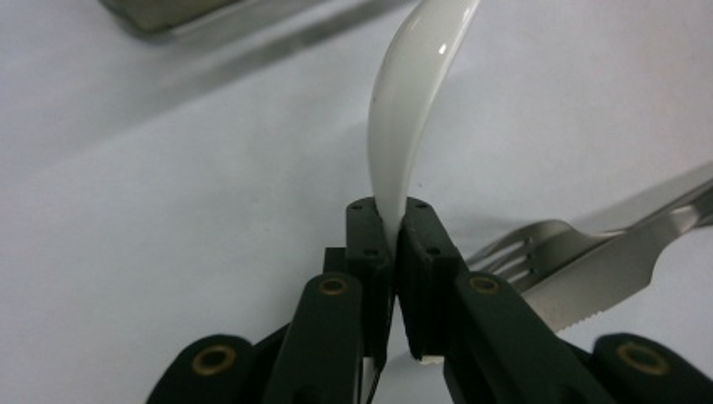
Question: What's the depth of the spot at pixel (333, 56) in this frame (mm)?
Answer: Close to 136 mm.

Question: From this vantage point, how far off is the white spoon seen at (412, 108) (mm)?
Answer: It's 95 mm away.

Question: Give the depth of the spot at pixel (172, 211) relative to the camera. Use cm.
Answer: I'd estimate 12.1 cm.

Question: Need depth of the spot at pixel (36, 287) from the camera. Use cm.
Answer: The depth is 11.2 cm.

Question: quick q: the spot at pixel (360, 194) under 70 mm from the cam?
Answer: no

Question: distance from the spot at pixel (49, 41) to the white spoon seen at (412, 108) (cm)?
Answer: That's roughly 12.0 cm.

